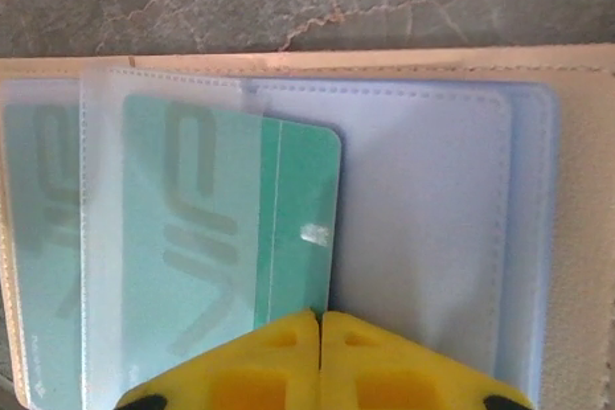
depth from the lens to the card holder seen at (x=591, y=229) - 7.1 cm
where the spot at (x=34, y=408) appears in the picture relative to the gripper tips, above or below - below
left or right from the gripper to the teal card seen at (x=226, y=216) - left
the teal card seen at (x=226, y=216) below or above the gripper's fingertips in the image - above
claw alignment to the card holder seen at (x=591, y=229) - right by 3.7 cm, up by 3.1 cm
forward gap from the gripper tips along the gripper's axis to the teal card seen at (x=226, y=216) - 1.5 cm
